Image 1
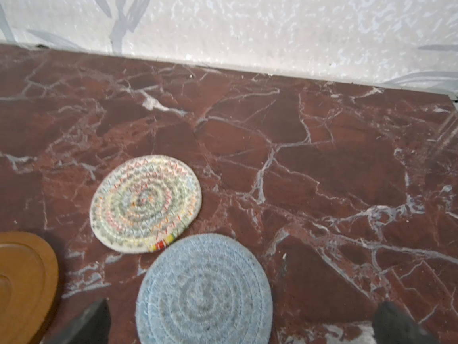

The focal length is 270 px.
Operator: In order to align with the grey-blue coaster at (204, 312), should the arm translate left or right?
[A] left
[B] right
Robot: A
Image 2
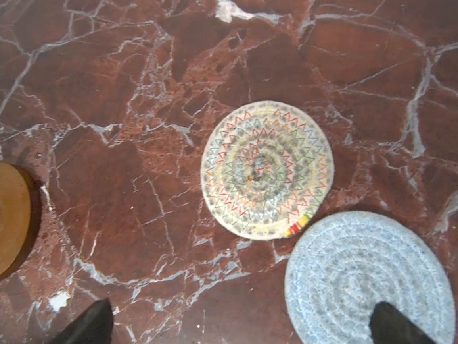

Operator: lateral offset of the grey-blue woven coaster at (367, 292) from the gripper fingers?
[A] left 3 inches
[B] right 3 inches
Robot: B
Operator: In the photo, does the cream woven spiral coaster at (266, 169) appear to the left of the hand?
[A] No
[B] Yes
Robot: A
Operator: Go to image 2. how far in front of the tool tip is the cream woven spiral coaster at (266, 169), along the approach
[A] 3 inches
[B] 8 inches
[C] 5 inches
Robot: C
